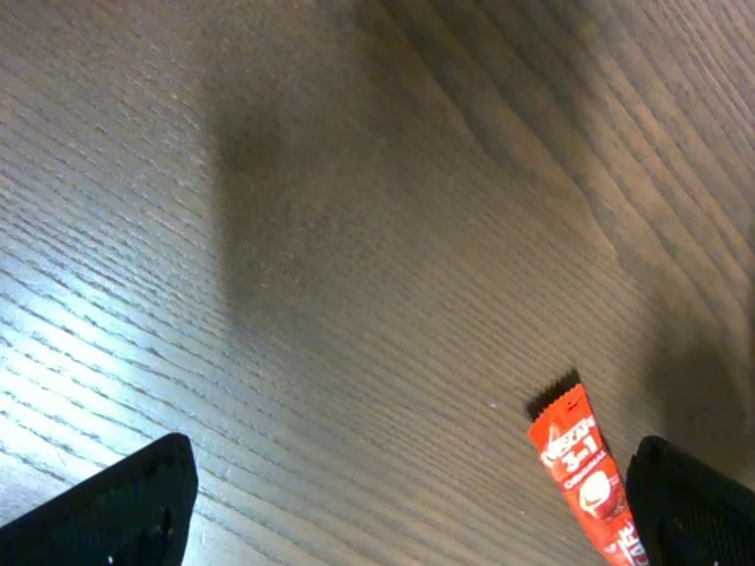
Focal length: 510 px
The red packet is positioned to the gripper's right.
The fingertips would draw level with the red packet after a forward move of 0.109 meters.
